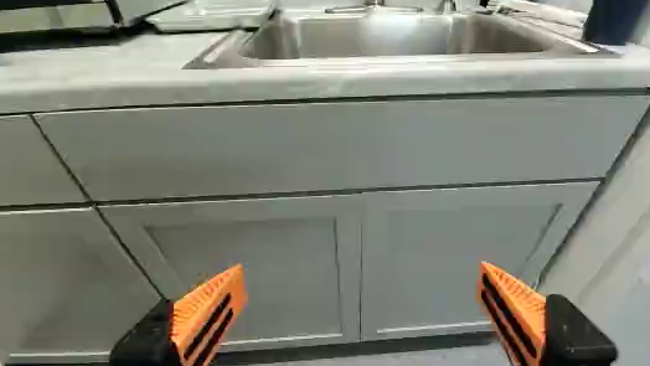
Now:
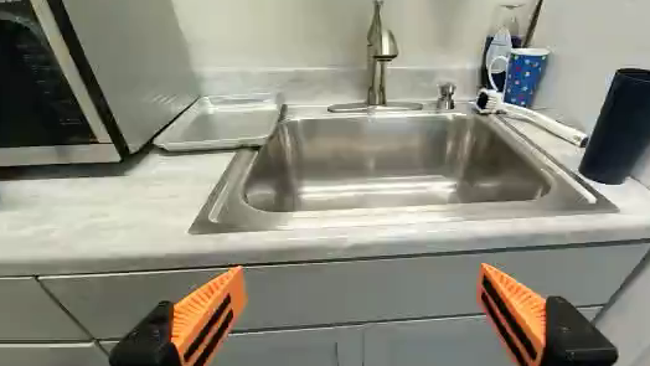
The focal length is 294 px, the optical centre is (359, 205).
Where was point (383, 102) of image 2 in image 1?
[383, 2]
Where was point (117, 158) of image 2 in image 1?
[109, 21]
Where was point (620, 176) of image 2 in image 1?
[622, 39]
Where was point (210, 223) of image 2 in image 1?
[205, 63]
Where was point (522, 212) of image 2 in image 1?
[525, 58]
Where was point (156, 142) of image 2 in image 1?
[149, 19]
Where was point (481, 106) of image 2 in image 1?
[484, 4]
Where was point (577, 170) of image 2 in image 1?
[579, 38]
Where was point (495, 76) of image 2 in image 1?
out of view
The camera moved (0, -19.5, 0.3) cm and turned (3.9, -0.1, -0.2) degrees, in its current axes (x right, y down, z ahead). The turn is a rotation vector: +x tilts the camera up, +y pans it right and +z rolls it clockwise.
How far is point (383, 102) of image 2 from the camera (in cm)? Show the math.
In image 1: (383, 2)
Lens distortion: small
Without the rotation = (383, 2) rotated by (-3.9, 0.1, 0.2) degrees = (383, 30)
Parallax in y = 30 - 102 = -72 px
Pixels from centre = 30 - 205 = -175 px
Depth = (focal length * move down - pixels from centre * move ahead) / parallax = (294 * (-19.5) - (-175) * 0.3) / (-72) = (-5733 - (-52.5)) / (-72) = -5680.5 / (-72) = 78.9 cm
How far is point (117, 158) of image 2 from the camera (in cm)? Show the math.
In image 1: (109, 21)
Lens distortion: too large to triangulate
Depth by eye ≈ 50.0 cm
